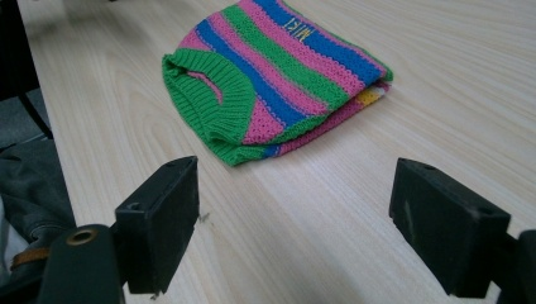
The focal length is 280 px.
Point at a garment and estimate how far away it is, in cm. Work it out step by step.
Location: (268, 80)
Endpoints: (189, 124), (330, 34)
Span in the image = sqrt((330 - 189)**2 + (124 - 34)**2) = 167 px
Real span ~ 12.7 cm
Depth = focal length * real span / span in the image = 280 * 12.7 / 167 = 21.3 cm
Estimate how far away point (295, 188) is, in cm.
16.5
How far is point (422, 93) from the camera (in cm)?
19.9
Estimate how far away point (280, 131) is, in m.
0.170
